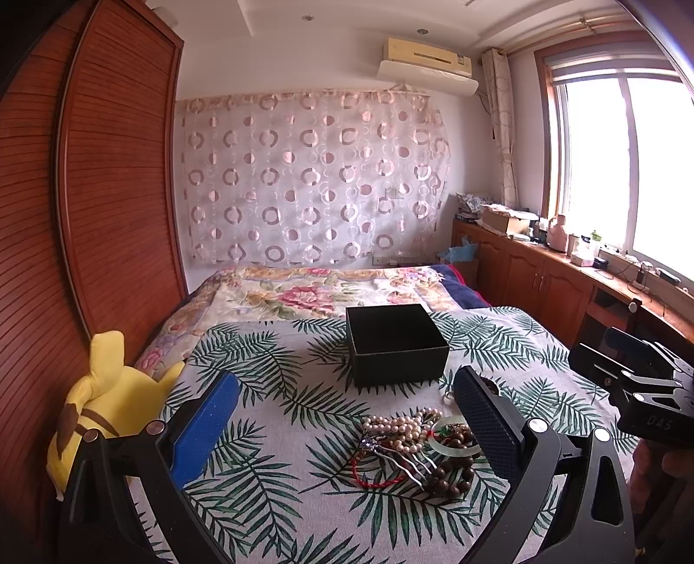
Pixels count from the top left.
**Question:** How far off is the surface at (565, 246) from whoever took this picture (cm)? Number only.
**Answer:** 127

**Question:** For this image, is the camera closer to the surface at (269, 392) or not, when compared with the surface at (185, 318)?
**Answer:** Yes

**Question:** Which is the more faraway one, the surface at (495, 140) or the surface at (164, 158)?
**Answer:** surface at (495, 140)

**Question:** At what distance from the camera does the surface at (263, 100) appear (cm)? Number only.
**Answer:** 165

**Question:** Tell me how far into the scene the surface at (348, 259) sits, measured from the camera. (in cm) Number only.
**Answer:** 231

